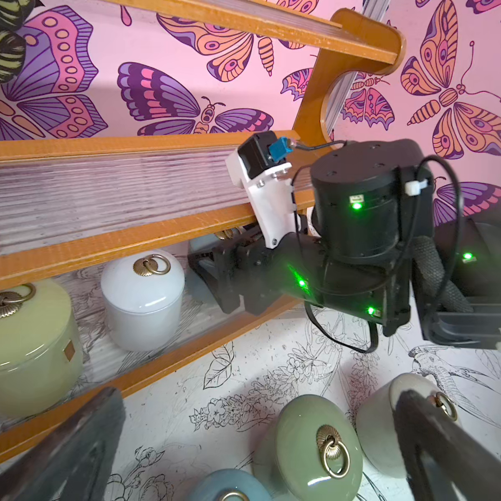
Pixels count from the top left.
Robot, is the yellow-green tea canister seen at (x=4, y=343) under 8 centimetres from your finger tips? Reply YES or NO. -> NO
